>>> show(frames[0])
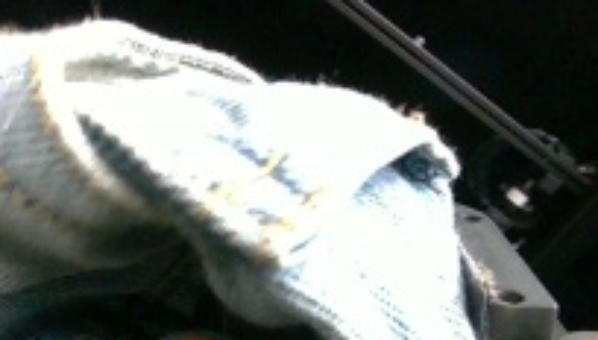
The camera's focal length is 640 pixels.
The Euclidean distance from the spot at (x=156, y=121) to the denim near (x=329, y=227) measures 2.3 centimetres.
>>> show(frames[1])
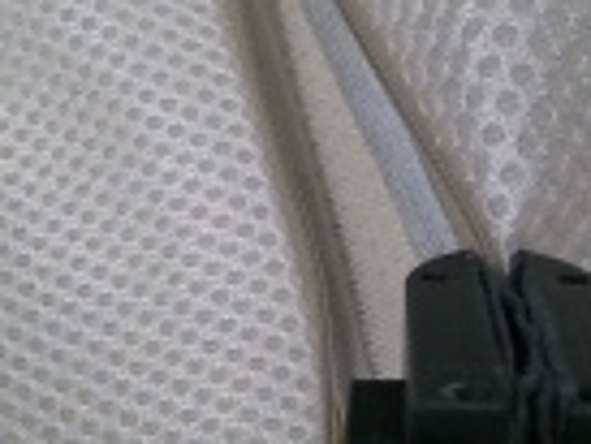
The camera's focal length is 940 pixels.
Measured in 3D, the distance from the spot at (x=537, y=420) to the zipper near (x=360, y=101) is 8.1 centimetres.
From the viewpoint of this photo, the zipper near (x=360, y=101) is 15.0 centimetres away.
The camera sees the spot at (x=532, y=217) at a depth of 12.0 centimetres.
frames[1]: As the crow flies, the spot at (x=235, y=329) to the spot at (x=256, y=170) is 2.7 centimetres.
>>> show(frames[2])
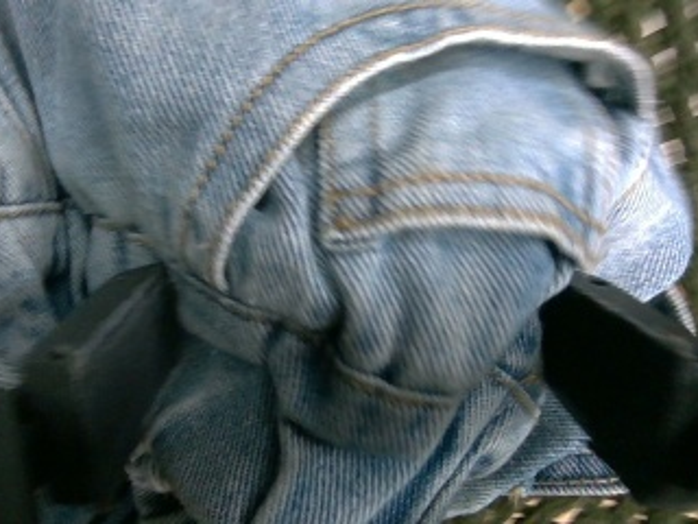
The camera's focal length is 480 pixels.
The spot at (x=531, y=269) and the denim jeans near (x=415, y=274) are 2.0 centimetres apart.
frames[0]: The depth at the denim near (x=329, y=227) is 7.1 centimetres.
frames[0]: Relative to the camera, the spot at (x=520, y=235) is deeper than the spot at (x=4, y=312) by 130.5 centimetres.
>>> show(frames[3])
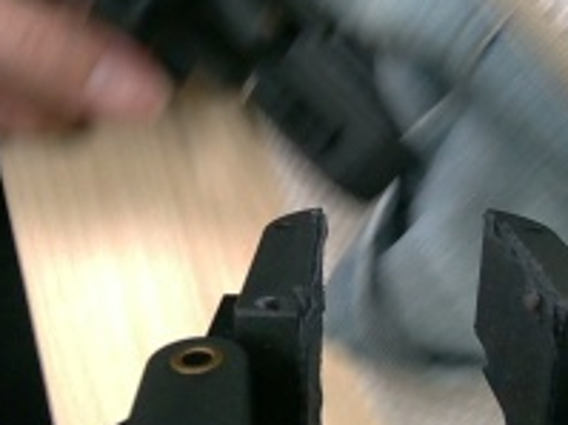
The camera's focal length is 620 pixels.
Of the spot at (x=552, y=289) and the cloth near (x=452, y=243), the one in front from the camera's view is the spot at (x=552, y=289).
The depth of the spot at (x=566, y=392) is 6.9 centimetres.
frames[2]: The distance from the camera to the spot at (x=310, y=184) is 7.6 centimetres.
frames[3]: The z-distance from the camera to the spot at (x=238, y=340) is 7.5 centimetres.
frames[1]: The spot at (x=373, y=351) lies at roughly 14.0 centimetres from the camera.
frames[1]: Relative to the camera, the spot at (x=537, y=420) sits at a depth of 7.9 centimetres.
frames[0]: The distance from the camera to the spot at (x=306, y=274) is 6.7 centimetres.
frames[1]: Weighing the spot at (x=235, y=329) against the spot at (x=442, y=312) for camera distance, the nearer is the spot at (x=442, y=312).
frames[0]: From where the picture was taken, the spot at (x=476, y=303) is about 7.5 centimetres away.
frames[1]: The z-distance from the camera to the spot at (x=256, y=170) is 15.5 centimetres.
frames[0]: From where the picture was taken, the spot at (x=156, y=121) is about 7.4 centimetres away.
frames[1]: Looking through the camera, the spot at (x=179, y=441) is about 13.8 centimetres away.
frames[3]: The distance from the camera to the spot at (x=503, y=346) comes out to 8.6 centimetres.
